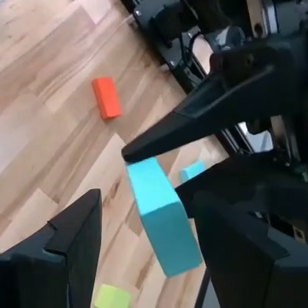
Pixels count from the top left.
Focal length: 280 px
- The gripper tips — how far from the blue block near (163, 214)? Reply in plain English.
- Distance is 14 mm.
